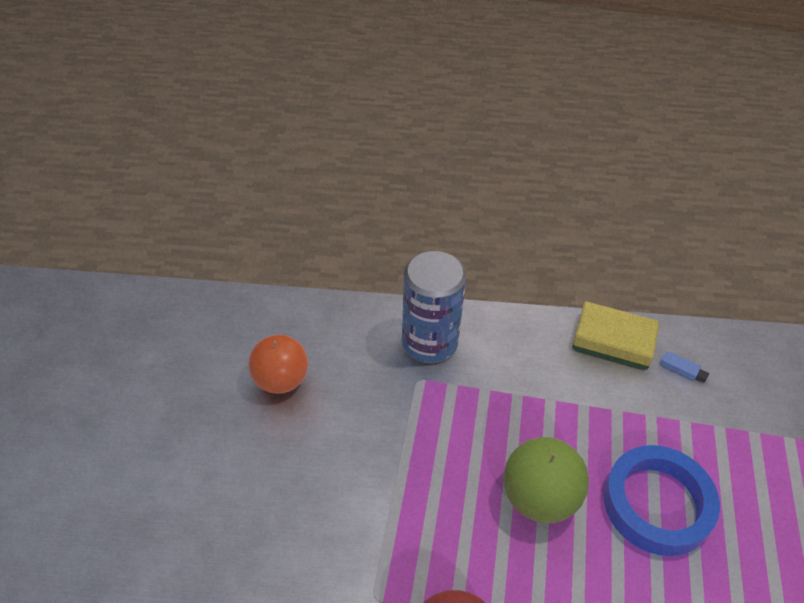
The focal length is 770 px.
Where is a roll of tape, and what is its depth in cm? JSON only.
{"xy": [642, 528], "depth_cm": 73.1}
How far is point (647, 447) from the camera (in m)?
0.789
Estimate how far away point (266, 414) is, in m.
0.835
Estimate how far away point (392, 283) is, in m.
2.080
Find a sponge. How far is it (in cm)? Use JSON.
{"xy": [616, 335], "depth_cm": 88.3}
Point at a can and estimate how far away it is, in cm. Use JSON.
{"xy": [432, 306], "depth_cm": 80.3}
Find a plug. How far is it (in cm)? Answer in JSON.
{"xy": [683, 367], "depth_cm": 87.5}
